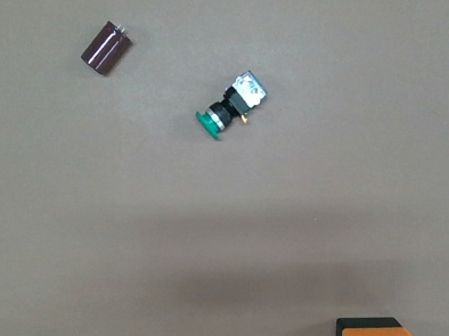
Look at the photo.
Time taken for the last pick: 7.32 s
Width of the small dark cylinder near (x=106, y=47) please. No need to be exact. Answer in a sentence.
I'd put it at 0.03m.

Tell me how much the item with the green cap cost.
The photo can't show what it cost, so I can't tell.

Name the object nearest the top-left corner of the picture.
It is a dark brown cylinder with metal terminals at one end, which looks like a capacitor.

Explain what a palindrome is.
A palindrome is a word or phrase that reads the same forwards and backwards, such as "level".

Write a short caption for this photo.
Small electrical parts on a grey surface

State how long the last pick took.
7.32 s

